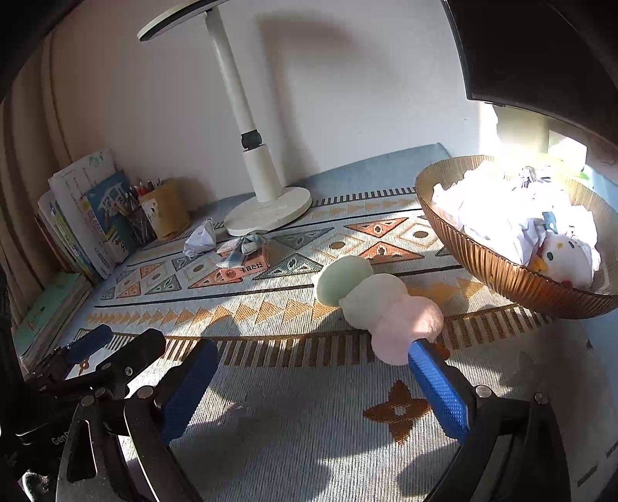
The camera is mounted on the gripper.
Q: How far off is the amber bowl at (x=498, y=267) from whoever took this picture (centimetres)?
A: Depth: 10.6 centimetres.
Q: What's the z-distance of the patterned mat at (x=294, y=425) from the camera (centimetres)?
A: Maybe 13.1 centimetres.
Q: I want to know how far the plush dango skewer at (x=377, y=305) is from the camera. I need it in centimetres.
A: 16.1 centimetres or so.
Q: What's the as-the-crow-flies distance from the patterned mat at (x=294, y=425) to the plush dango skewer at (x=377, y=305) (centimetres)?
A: Straight line: 9.9 centimetres.
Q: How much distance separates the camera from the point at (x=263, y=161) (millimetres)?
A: Maybe 365 millimetres.
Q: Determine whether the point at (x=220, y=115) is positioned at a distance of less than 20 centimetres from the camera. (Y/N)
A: N
